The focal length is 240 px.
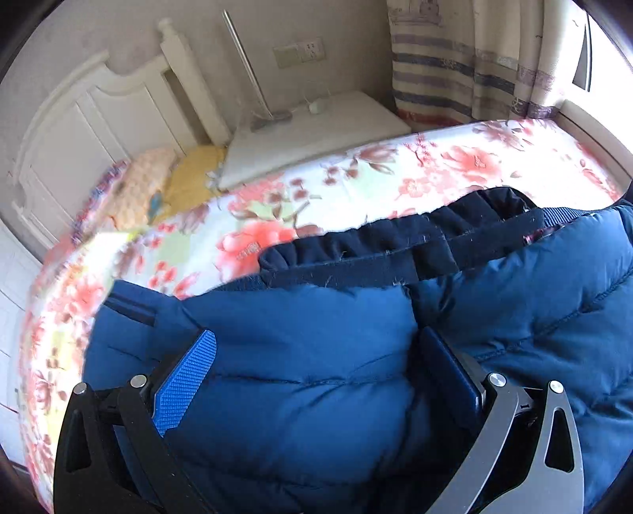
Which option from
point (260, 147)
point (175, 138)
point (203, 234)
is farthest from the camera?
point (175, 138)

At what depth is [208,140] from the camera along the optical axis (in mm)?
780

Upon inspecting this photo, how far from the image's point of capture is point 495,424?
4.3cm

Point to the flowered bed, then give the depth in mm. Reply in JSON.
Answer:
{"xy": [355, 178], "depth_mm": 217}

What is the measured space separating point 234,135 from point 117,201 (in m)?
0.47

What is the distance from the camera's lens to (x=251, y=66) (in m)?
0.59

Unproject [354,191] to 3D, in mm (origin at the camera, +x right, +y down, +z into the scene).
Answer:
(32, -61, 207)

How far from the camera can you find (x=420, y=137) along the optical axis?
23.8 cm

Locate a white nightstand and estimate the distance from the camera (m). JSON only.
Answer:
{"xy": [316, 129], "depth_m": 0.604}

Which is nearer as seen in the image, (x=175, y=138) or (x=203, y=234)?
(x=203, y=234)

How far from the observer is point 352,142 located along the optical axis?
54.5 centimetres

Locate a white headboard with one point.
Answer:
(99,119)

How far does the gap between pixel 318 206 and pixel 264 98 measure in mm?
735

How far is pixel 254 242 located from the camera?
0.20 meters

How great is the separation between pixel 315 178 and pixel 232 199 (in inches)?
3.61

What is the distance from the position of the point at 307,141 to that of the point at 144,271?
505 millimetres

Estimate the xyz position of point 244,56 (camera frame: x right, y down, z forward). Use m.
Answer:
(-0.235, -0.659, 0.553)

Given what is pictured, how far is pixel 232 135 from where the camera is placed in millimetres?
793

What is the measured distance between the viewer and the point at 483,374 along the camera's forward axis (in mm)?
67

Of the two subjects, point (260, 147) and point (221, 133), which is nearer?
point (260, 147)
